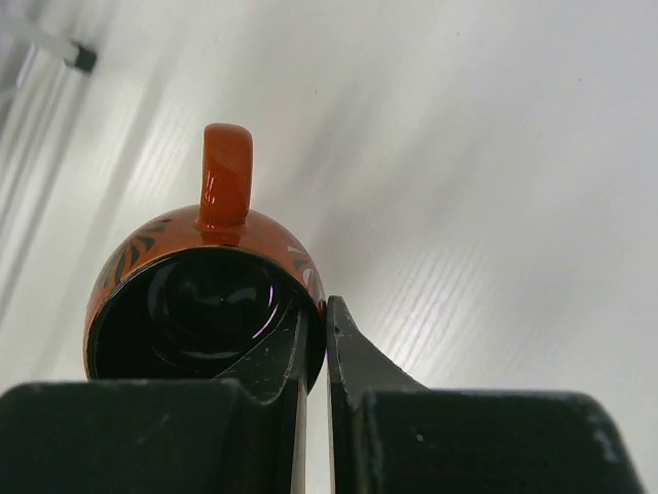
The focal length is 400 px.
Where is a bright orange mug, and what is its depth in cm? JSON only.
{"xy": [207, 278], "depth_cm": 15.5}
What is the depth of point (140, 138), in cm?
24.4
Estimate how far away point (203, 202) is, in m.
0.11
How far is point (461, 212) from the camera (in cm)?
23.4
